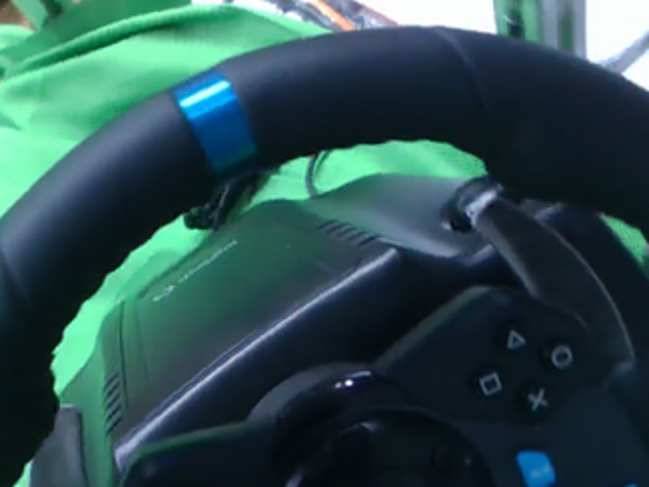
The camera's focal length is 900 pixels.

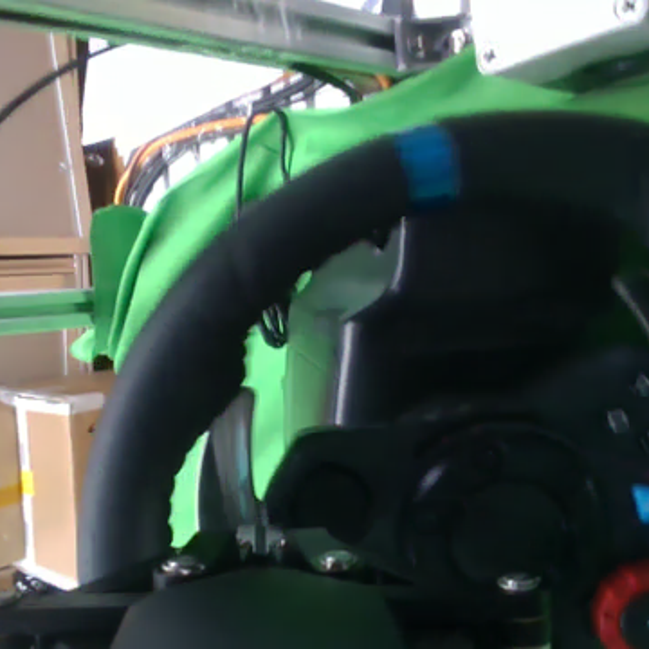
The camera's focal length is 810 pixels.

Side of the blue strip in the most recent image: right.
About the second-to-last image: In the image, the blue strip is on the left.
